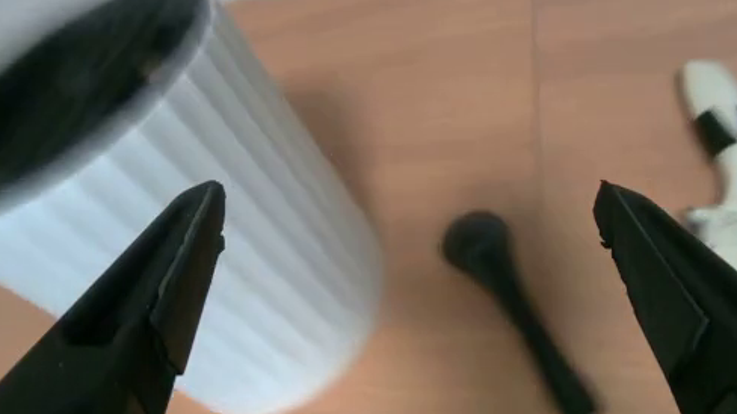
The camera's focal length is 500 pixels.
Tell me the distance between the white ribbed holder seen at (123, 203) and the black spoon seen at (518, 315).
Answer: Roughly 0.203 m
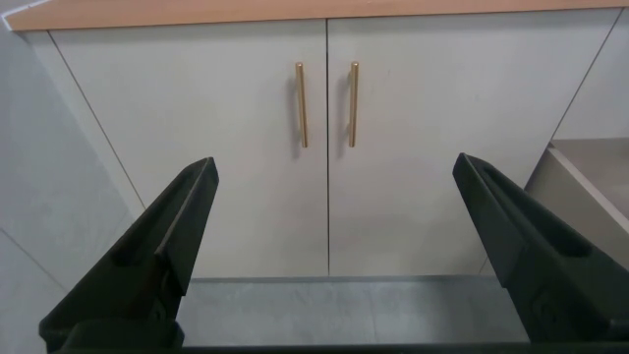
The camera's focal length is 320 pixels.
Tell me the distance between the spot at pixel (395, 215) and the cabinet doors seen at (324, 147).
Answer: Roughly 0.245 m
